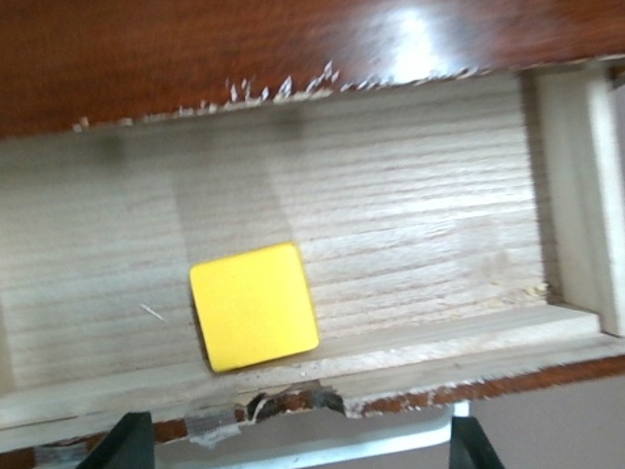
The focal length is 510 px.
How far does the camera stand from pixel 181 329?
0.269 metres

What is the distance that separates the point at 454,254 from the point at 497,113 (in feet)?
0.261

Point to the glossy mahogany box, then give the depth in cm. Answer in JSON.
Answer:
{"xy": [311, 7], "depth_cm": 18.5}

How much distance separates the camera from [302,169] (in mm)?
269

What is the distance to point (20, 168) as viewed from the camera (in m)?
0.270

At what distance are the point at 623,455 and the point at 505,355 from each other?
272 mm

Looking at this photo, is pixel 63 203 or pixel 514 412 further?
pixel 514 412

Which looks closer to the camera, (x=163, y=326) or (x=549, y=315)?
(x=549, y=315)

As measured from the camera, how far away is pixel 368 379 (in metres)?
0.218

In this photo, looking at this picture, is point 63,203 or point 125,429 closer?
point 125,429

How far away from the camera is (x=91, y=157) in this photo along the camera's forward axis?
26.9 cm

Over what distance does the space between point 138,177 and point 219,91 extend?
104 millimetres

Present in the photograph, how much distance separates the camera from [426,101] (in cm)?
26.9

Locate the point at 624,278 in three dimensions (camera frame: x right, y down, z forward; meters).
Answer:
(0.141, 0.020, 0.221)

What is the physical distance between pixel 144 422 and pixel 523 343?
0.550 feet

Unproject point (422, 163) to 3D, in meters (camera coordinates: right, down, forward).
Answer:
(0.059, -0.038, 0.269)

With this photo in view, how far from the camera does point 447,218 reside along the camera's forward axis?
26.9cm

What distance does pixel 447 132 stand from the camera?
269mm
